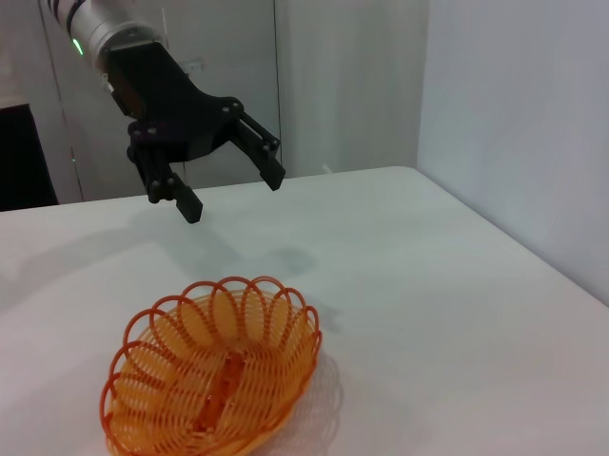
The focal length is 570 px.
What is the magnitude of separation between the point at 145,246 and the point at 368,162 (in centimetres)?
80.0

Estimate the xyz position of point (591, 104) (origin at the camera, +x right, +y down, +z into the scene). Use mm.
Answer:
(266, -119, 553)

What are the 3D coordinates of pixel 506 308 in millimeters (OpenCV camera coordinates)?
(187, 75, 554)

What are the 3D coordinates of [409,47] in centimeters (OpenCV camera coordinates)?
(18.7, -34.5, 110.0)

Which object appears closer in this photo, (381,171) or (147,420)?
(147,420)

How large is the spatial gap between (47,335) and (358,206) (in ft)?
1.34

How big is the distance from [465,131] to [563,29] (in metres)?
0.21

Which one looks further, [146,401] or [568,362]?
[568,362]

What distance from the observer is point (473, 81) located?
28.83 inches

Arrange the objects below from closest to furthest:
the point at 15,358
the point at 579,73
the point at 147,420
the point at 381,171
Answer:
1. the point at 147,420
2. the point at 15,358
3. the point at 579,73
4. the point at 381,171

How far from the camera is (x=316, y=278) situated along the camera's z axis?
1.949 feet

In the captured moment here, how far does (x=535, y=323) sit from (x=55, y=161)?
172.1 centimetres

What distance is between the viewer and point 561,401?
1.450 feet

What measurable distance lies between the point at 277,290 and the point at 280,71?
5.120 feet

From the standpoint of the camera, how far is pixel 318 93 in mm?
1644

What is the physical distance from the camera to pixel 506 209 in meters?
0.70

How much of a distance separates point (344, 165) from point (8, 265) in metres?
1.02

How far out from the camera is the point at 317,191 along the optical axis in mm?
806

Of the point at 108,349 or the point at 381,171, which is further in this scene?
the point at 381,171

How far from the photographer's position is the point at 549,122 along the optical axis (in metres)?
0.61

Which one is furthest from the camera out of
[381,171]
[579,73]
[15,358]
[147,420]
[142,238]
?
[381,171]

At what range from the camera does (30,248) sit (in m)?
0.64

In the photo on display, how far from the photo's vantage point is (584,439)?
16.08 inches
